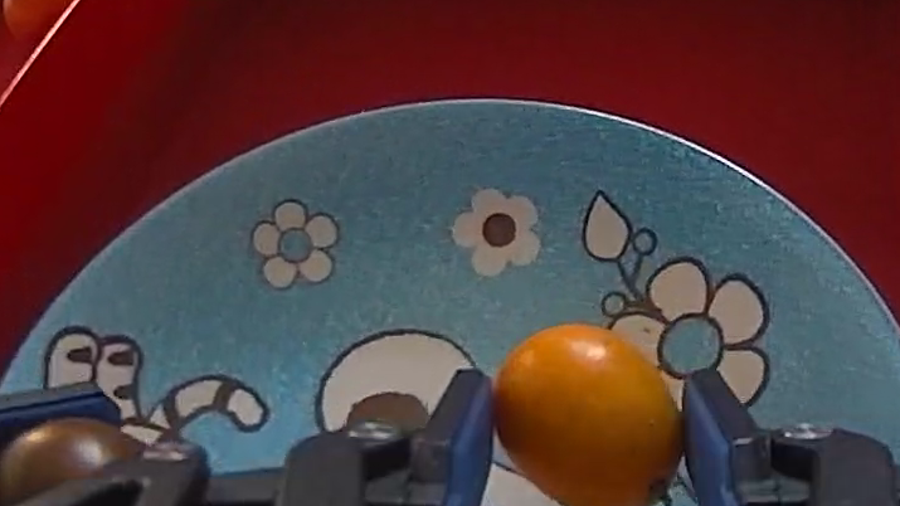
- Is the orange tomato at pixel <587, 417> less wide than 0.02 m?
= no
- Toward which side of the image, left or right, must the orange tomato at pixel <587, 417> move to be horizontally centred?
= left
